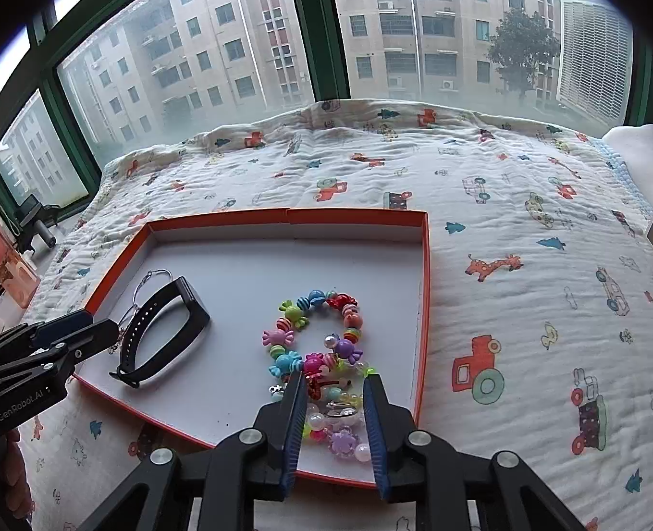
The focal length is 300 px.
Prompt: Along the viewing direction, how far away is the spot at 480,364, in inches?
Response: I'd say 6.1 in.

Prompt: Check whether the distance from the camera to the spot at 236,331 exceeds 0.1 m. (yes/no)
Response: yes

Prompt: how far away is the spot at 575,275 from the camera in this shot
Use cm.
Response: Roughly 18.3 cm.

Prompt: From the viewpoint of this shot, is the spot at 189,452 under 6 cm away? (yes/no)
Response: no

